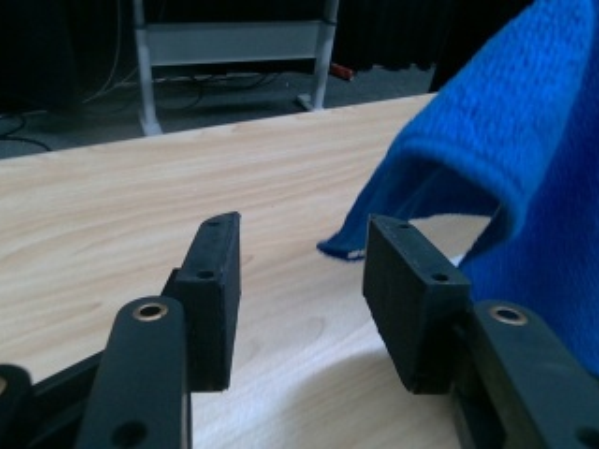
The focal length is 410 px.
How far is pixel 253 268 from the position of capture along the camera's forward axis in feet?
0.88

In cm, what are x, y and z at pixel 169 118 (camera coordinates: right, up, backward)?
(-55.3, 44.8, -167.6)

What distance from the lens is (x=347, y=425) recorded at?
200 mm

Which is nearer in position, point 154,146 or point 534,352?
point 534,352

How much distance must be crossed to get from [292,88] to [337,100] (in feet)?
0.77

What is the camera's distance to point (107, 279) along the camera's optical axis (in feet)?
0.79

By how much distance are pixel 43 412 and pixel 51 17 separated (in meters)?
1.44

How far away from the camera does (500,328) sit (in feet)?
0.22

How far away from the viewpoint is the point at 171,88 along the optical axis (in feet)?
6.16

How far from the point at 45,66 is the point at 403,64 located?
1979 mm

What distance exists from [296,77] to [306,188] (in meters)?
1.98

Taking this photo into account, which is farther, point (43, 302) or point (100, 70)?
point (100, 70)

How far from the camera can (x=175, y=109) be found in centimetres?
174.5

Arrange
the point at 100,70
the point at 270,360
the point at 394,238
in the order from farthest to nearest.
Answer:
the point at 100,70, the point at 270,360, the point at 394,238

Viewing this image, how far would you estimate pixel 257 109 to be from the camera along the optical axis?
1855 millimetres

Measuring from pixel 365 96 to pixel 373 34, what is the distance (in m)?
0.40

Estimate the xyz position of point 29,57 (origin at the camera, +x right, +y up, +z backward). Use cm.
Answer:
(-89.2, 55.3, -125.7)

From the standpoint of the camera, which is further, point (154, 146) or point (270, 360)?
point (154, 146)

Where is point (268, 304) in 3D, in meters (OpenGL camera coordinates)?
(-0.019, -0.048, -0.247)

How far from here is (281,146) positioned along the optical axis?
385mm

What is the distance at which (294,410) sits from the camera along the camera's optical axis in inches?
7.92

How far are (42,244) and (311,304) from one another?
0.18 m

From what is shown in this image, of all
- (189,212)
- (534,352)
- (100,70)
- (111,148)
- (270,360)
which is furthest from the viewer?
(100,70)
